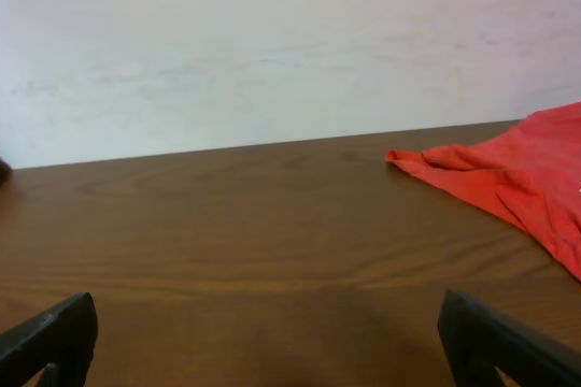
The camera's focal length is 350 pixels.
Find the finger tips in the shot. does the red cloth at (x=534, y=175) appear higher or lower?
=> higher
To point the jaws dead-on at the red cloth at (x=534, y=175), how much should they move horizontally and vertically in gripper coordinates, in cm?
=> 32 cm right, 8 cm down
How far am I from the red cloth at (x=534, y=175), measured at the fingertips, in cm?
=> 45 cm
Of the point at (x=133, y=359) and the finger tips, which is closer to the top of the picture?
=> the finger tips
